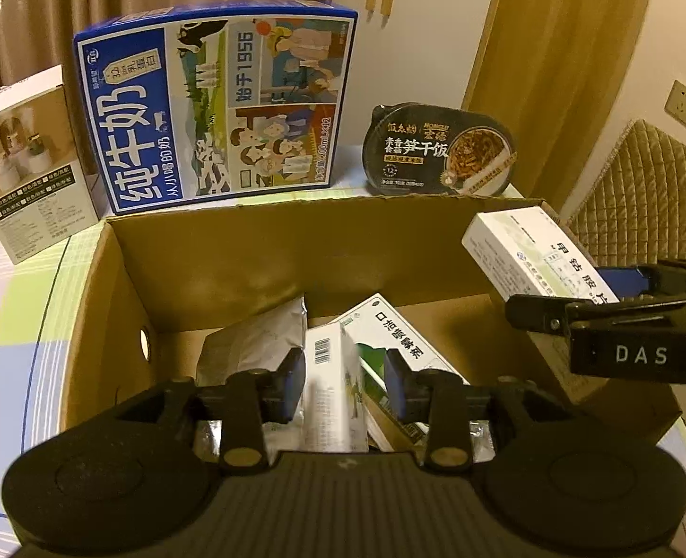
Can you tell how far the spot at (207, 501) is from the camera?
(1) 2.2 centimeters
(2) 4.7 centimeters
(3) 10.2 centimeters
2
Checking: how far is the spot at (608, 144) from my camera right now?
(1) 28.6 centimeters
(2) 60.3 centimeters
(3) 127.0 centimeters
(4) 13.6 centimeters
2
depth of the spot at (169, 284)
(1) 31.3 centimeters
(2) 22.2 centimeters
2
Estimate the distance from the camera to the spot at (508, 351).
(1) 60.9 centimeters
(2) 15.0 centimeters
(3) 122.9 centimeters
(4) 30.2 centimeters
4
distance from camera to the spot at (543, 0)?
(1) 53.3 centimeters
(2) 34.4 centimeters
2
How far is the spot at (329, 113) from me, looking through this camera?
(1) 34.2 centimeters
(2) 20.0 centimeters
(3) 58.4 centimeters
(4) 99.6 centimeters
1
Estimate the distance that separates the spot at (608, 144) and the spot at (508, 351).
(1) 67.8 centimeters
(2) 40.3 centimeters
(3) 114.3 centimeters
1
